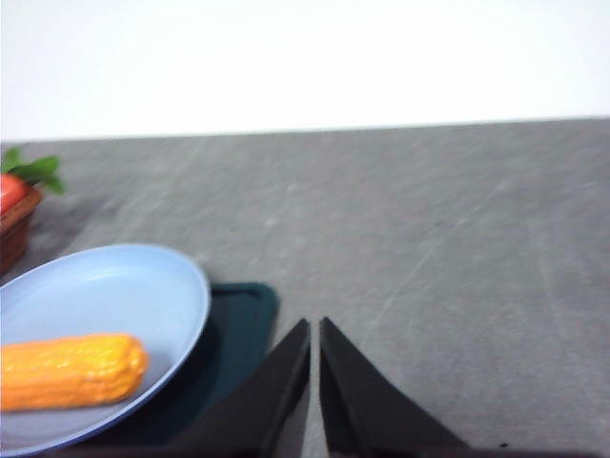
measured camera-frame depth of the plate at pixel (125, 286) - 39.4 centimetres.
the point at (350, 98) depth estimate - 68.3 centimetres.
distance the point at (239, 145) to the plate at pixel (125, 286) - 35.1 centimetres.
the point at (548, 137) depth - 63.5 centimetres.
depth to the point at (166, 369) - 31.2 centimetres.
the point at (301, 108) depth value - 69.5 centimetres.
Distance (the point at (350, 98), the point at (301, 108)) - 7.9 centimetres.
